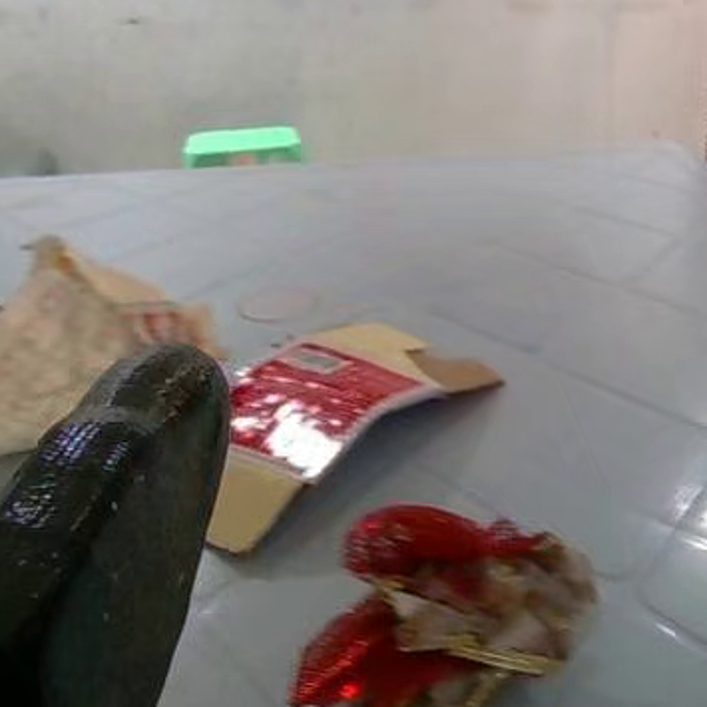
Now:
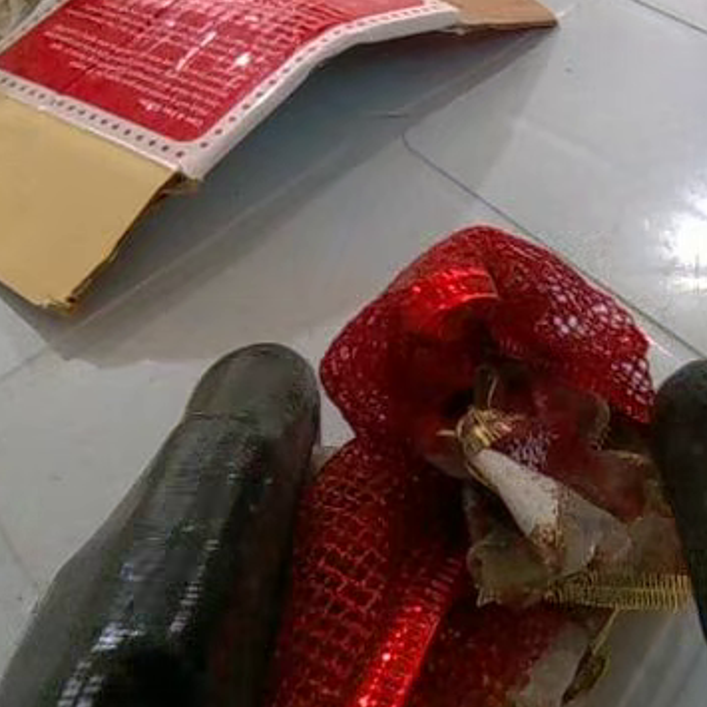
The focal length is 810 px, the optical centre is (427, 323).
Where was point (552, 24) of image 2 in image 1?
[501, 383]
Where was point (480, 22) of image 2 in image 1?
[455, 390]
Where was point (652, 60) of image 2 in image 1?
[560, 400]
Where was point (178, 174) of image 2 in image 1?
[304, 483]
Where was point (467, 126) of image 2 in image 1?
[452, 446]
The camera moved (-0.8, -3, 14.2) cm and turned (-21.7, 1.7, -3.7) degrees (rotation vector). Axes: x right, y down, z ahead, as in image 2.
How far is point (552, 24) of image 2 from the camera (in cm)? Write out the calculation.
Match in image 1: (501, 383)
Lens distortion: small
Without the rotation = (501, 383) rotated by (21.7, -1.7, 3.7) degrees = (485, 73)
Shift in x = 485 - 552 = -67 px
Pixels from centre = 485 - 427 = 58 px
Depth = (focal length * move right - pixels from centre * move ahead) / shift = (810 * (-0.8) - 58 * 14.2) / (-67) = (-648 - 823.6) / (-67) = -1471.6 / (-67) = 22.0 cm
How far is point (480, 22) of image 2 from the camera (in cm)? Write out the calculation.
Match in image 1: (455, 390)
Lens distortion: small
Without the rotation = (455, 390) rotated by (21.7, -1.7, 3.7) degrees = (437, 77)
Shift in y = 77 - 22 = 55 px
Pixels from centre = 77 - 323 = -246 px
Depth = (focal length * move down - pixels from centre * move ahead) / shift = (810 * (-3) - (-246) * 14.2) / 55 = (-2430 - (-3493.2)) / 55 = 1063.2 / 55 = 19.3 cm
